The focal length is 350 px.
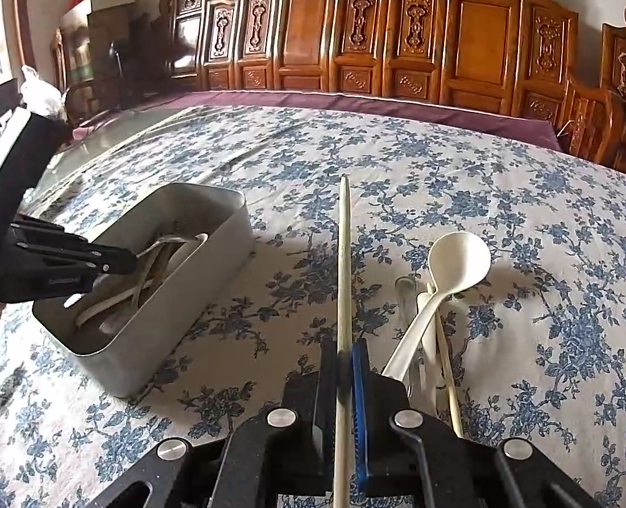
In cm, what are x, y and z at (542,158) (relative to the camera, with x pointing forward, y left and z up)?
(49.6, -39.3, 17.1)

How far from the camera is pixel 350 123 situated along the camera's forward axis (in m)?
0.628

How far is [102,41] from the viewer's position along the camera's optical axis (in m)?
1.449

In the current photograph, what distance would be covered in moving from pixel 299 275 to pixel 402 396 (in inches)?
8.91

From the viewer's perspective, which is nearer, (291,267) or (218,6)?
(291,267)

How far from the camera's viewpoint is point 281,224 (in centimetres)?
37.7

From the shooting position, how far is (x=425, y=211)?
1.233ft

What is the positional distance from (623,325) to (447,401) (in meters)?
0.199

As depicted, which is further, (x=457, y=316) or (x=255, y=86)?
(x=255, y=86)

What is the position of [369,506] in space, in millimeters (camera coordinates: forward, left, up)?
(157, -29, -141)

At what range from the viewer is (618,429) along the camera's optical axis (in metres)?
0.154

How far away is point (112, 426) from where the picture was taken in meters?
0.201

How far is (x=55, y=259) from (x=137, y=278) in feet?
0.476

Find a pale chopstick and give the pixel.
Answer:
(343, 278)

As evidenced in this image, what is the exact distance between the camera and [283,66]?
4.457 feet

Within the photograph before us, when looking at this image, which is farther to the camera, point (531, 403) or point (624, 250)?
point (624, 250)

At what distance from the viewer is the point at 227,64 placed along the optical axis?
4.836 ft

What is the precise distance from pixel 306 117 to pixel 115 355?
597mm
